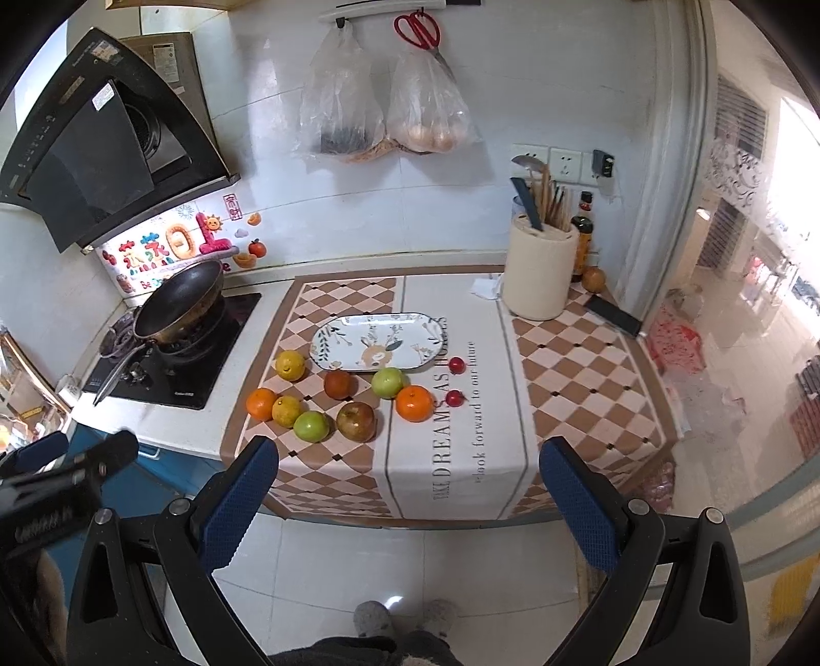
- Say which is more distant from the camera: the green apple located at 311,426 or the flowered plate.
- The flowered plate lies farther out.
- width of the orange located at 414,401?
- My estimate is 6.4 cm.
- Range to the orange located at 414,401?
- Its depth is about 51.0 cm.
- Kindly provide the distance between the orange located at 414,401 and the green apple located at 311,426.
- Around 17.5 cm, point to point.
